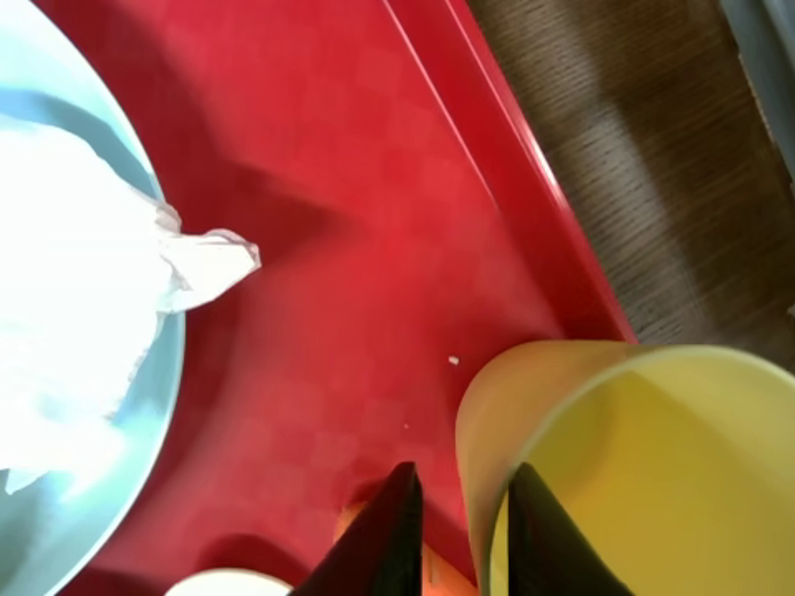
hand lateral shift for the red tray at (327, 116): left: 0.040 meters
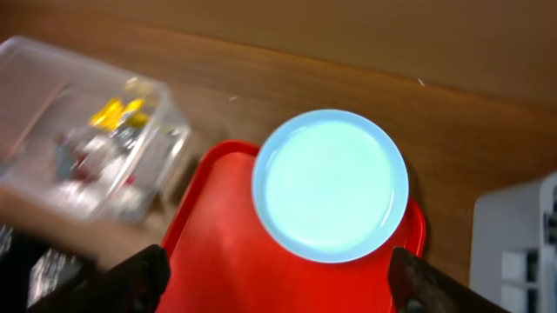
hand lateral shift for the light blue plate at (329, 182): right: 0.067 meters
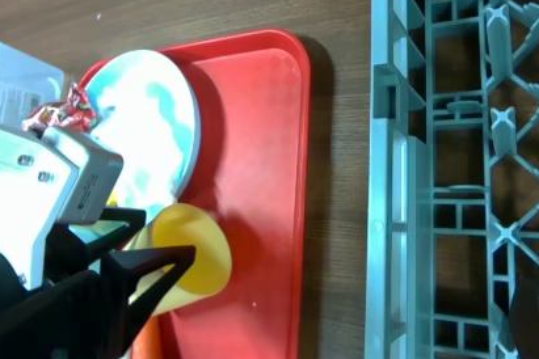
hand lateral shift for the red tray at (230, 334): left: 0.063 meters
